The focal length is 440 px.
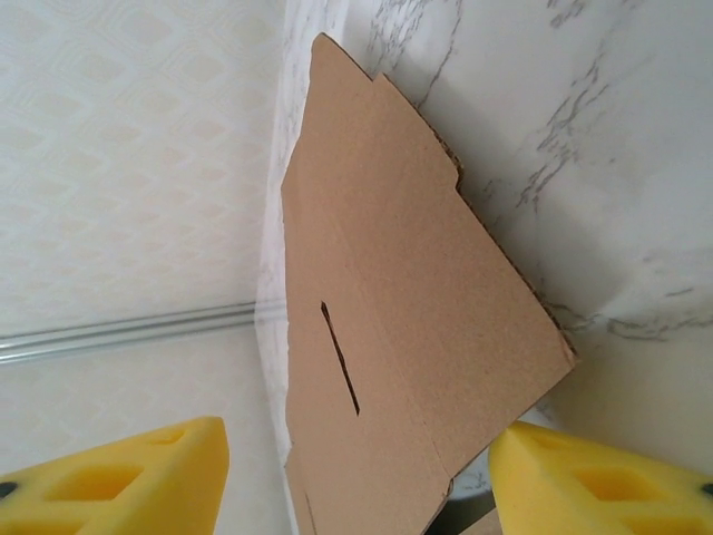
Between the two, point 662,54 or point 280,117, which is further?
point 280,117

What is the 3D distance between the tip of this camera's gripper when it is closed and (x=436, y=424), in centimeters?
4.0

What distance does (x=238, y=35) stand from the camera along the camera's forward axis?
317 mm

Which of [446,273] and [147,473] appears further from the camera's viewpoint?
[446,273]

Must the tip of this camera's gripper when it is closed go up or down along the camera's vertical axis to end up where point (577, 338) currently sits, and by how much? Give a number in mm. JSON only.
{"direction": "up", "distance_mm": 23}

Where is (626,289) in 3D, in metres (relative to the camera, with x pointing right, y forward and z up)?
(0.047, 0.075, -0.003)

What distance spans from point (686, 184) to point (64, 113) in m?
0.40

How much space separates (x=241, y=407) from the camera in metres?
0.71

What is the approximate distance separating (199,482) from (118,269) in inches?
21.64

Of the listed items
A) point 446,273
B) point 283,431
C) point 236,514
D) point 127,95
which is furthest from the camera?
point 236,514

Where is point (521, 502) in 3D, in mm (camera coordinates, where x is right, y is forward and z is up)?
(29, 76, -41)

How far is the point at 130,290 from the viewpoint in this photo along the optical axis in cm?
61.2

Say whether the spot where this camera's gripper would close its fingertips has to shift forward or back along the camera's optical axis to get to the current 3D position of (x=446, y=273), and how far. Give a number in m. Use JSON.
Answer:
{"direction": "forward", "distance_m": 0.023}

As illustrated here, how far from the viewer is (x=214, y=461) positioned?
0.282 feet

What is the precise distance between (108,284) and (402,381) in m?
0.56

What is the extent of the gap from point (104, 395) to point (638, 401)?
0.76 metres

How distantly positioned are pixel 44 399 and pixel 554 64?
78.7 cm

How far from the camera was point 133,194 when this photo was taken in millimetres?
436

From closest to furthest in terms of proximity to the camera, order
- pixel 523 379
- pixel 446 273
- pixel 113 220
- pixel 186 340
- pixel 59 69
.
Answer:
pixel 523 379, pixel 446 273, pixel 59 69, pixel 113 220, pixel 186 340

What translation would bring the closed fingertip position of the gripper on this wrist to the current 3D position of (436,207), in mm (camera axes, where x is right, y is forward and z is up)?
(20, 23, 53)

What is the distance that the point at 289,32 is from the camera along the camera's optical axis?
0.28 meters

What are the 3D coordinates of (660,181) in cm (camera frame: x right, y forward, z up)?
(4.7, 6.8, 1.4)

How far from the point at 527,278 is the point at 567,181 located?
0.078ft

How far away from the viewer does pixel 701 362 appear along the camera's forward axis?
0.214 feet

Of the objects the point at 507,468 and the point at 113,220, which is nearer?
the point at 507,468

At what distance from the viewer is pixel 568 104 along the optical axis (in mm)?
82

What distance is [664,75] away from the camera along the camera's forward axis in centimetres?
6.5
